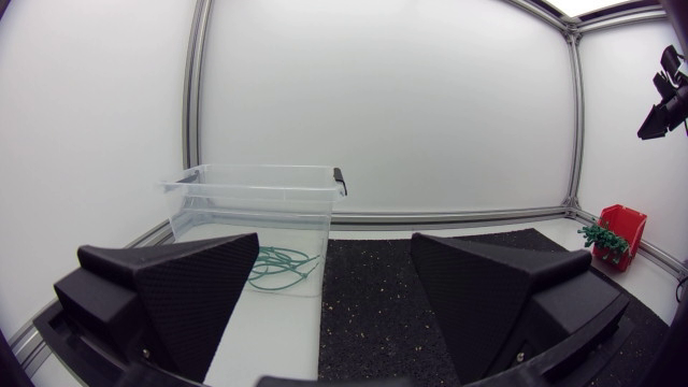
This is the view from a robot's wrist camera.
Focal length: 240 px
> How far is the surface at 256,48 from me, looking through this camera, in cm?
Roughly 55.9 cm.
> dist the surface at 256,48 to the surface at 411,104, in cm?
Roughly 43.4 cm.
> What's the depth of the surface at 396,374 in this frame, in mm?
Roughly 182 mm.
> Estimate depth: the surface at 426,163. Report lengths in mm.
Roughly 626 mm.
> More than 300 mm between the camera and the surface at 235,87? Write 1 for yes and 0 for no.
1
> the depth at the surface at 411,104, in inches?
Roughly 23.4 in.
